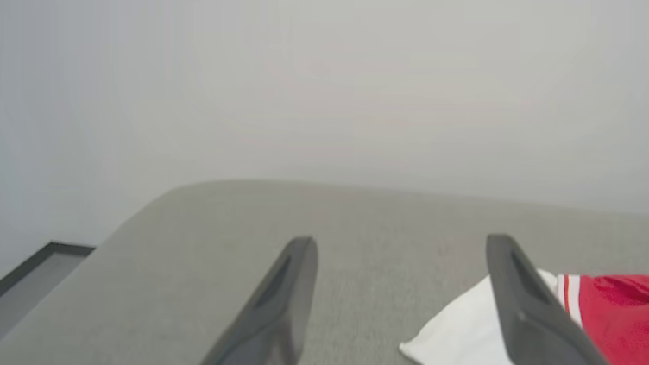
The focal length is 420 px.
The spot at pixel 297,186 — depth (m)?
The spot at pixel 297,186 sits about 0.520 m away.
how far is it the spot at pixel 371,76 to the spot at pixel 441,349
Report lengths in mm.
I get 472 mm.
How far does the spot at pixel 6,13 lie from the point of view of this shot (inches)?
Roughly 29.8 in.
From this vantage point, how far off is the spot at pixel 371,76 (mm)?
661 mm, roughly.
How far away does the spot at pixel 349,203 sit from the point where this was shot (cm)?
Depth: 47.1 cm.
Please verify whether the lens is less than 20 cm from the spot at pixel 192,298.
nope
